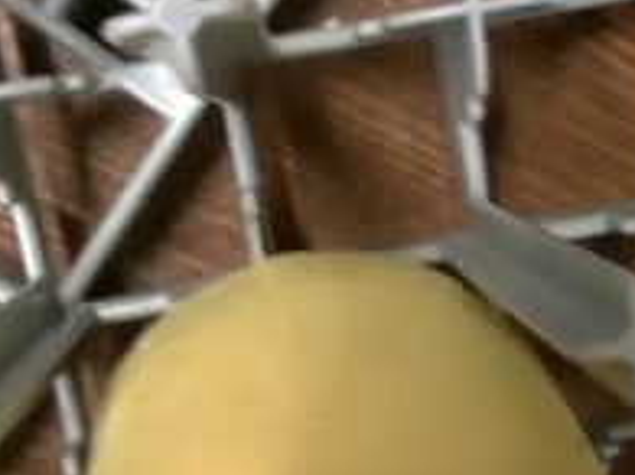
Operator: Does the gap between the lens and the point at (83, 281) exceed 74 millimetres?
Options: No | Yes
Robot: Yes
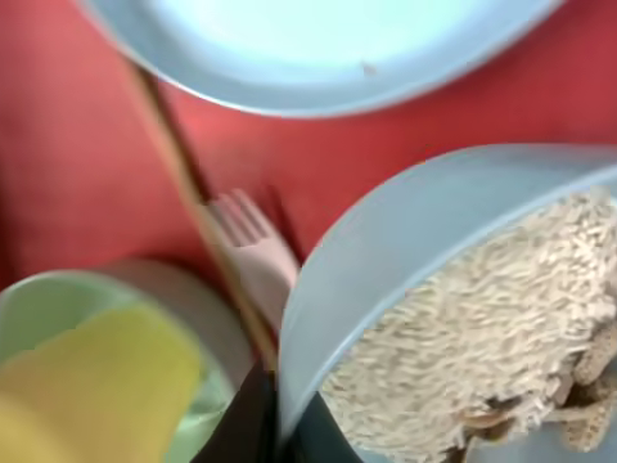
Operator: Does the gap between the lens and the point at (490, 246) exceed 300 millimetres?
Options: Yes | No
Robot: No
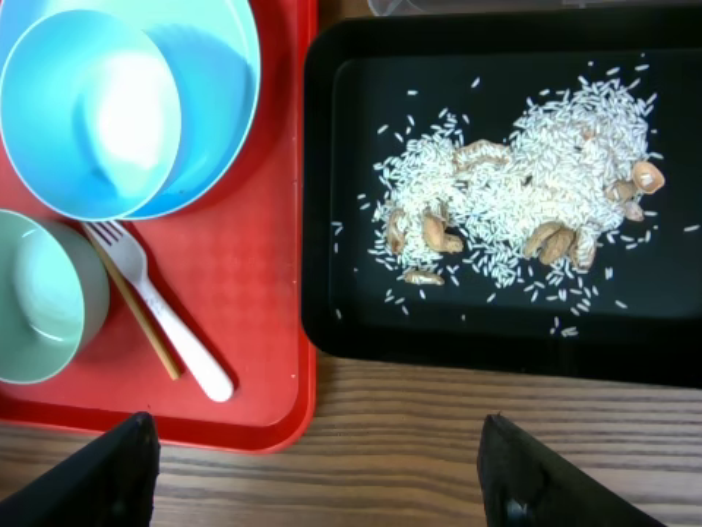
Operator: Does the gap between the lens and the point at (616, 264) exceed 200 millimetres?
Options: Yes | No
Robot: Yes
